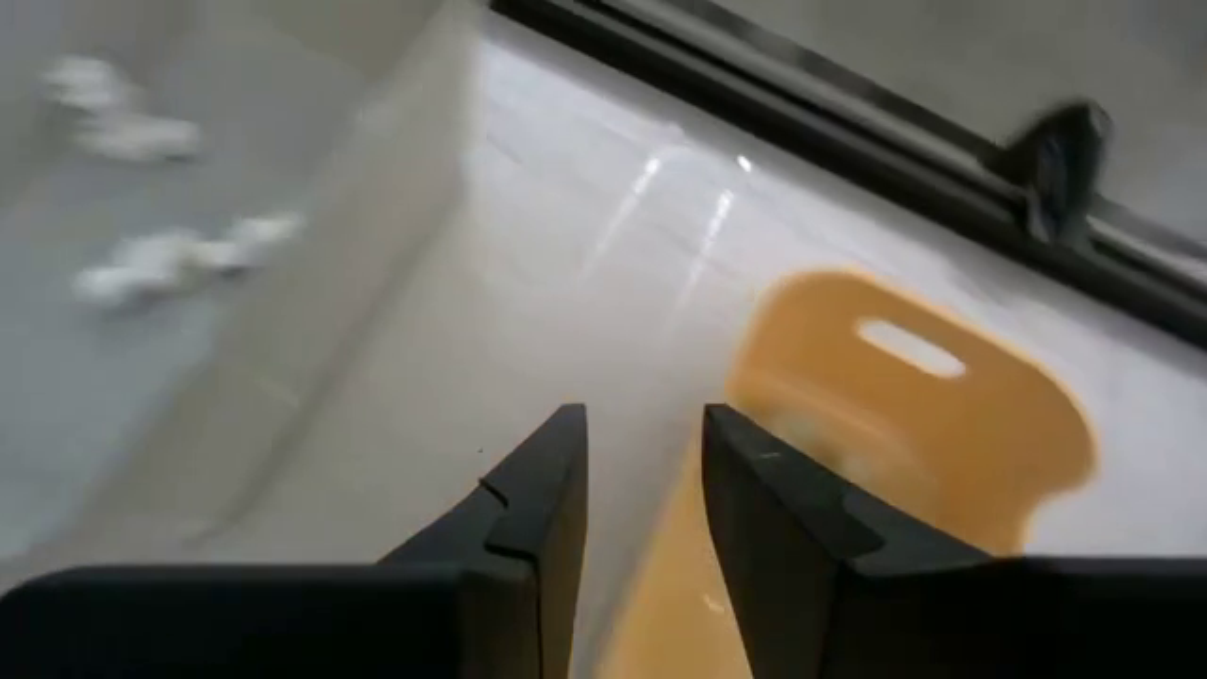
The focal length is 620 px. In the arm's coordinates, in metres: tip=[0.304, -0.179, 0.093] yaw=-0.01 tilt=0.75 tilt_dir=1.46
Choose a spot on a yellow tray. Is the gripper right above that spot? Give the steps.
Yellow tray: at (906, 415)
Spot straight below the gripper: (604, 508)
Error right in the picture ≈ 0.099 m
Error up in the picture ≈ 0.029 m
Picture right, in the arm's axes = (cos(yaw), sin(yaw)) = (cos(-0.01), sin(-0.01)) = (1.000, -0.010)
Picture up, in the arm's axes = (-sin(yaw), cos(yaw)) = (0.010, 1.000)
Move = error right × picture right + error up × picture up = 0.099 × (1.000, -0.010) + 0.029 × (0.010, 1.000) = (0.099, 0.028) m
New position = tip + move = (0.304, -0.179) + (0.099, 0.028) = (0.403, -0.151) m
Distance to move = √(0.099² + 0.028²) = 0.103 m
Lined up (within 0.02 m)? 0.103 ≥ 0.02, so no
